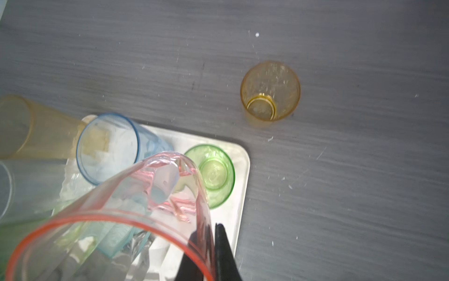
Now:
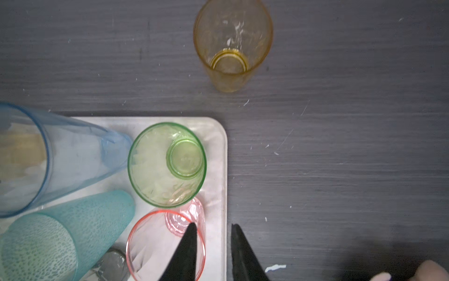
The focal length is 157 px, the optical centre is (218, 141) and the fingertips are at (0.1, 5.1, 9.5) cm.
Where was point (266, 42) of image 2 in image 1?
[295, 99]
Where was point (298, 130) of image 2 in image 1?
[312, 171]
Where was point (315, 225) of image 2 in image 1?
[317, 261]
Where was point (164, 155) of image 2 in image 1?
[196, 167]
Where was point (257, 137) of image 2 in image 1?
[275, 169]
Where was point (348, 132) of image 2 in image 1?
[358, 183]
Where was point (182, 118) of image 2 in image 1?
[216, 141]
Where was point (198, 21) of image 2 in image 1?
[247, 76]
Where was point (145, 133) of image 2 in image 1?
[194, 149]
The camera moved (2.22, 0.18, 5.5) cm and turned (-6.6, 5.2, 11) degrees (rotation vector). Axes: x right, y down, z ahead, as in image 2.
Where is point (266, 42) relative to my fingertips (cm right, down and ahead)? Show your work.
Match in image 1: (295, 99)
Lens distortion: small, but non-square pixels can throw off triangulation
Depth ≈ 16.6 cm
Right of the camera ≈ 5.1 cm
Down from the camera ≈ -9.7 cm
Offset = (right, down, depth) - fingertips = (5.1, -9.7, 16.6) - (0.1, 5.1, 9.5) = (5.0, -14.8, 7.1) cm
Between the fingers? no
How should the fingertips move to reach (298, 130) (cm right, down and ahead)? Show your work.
Match in image 1: (312, 171)
Lens distortion: small
Corrected for the turn = (312, 171) rotated by (6.6, -5.2, -11) degrees = (295, 136)
Parallax in y = 136 - 130 = 6 px, too small to triangulate
Depth ≈ 24.8 cm
Right of the camera = (x - centre x) × depth / focal length = (298 - 218) × 24.8 / 157 = 12.6 cm
Down from the camera = (y - centre y) × depth / focal length = (130 - 141) × 24.8 / 157 = -1.7 cm
Offset = (right, down, depth) - fingertips = (12.6, -1.7, 24.8) - (0.1, 5.1, 9.5) = (12.5, -6.8, 15.3) cm
Between the fingers? no
